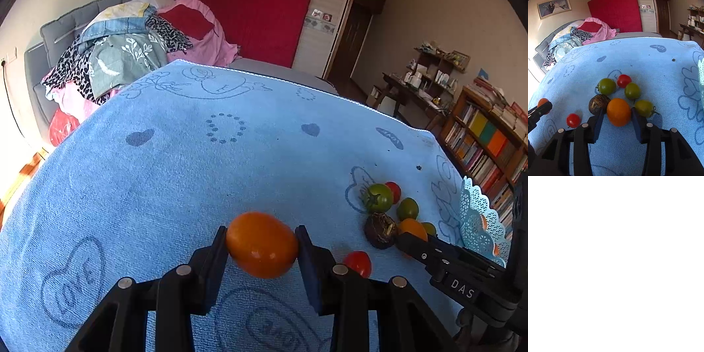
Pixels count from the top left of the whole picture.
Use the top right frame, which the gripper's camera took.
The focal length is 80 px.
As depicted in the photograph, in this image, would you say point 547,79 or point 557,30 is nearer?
point 547,79

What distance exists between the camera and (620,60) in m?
0.239

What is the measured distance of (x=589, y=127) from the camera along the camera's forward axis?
0.074m

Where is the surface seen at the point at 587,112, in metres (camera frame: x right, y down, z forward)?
(-0.054, 0.048, 0.150)

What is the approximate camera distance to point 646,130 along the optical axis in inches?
2.70

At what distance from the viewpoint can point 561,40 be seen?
814mm

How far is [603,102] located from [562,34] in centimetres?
142.8

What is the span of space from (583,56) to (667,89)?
326 mm

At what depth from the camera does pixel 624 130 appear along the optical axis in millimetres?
117

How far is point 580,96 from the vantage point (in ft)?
0.590

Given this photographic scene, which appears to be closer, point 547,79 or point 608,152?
point 608,152

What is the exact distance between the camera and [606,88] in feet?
0.489

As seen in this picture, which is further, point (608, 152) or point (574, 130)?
point (608, 152)

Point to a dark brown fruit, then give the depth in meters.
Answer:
(598, 104), 0.132 meters

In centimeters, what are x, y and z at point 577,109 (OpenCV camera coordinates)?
(-8.0, 4.5, 15.9)

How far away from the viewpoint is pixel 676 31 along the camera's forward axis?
8.004 ft

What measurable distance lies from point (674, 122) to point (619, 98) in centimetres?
10.0

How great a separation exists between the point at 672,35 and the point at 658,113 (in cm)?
412.8
